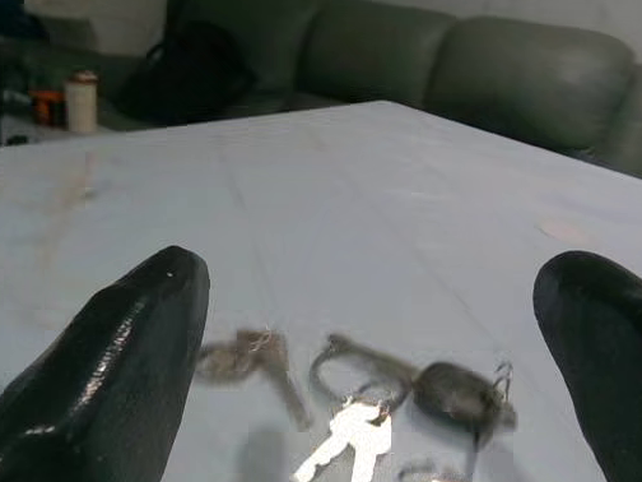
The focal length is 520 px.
Between the point at column 1, row 293 and the point at column 619, row 185, the nearer to the camera turns out to be the point at column 1, row 293.
Out of the point at column 189, row 324 and the point at column 422, row 219, the one further from the camera is the point at column 422, row 219.
From the viewpoint of this photo, the point at column 606, row 272 is 8.7 cm away.
The point at column 488, row 379 has a depth from the camera of 24.4 cm.
The point at column 168, row 202 appears at a camera distance of 37.4 cm.
The actual distance between the point at column 606, row 272 and the point at column 189, row 324 is close to 7.2 cm.
